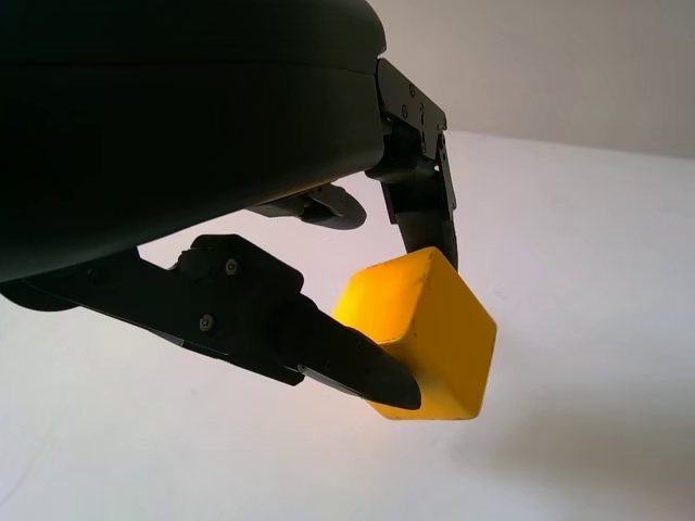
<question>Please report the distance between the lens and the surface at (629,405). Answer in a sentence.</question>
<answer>The image puts the surface at (629,405) at a depth of 23.5 cm.</answer>
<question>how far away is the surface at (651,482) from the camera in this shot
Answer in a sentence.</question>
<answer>Relative to the camera, the surface at (651,482) sits at a depth of 20.0 cm.</answer>
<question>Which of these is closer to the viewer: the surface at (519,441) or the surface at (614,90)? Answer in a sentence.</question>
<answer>When the surface at (519,441) and the surface at (614,90) are compared by distance to the camera, the closer is the surface at (519,441).</answer>
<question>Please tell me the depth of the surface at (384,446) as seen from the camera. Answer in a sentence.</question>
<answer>The surface at (384,446) has a depth from the camera of 21.0 cm.</answer>
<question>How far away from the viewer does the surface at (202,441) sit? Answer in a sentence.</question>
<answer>The camera is separated from the surface at (202,441) by 21.0 cm.</answer>
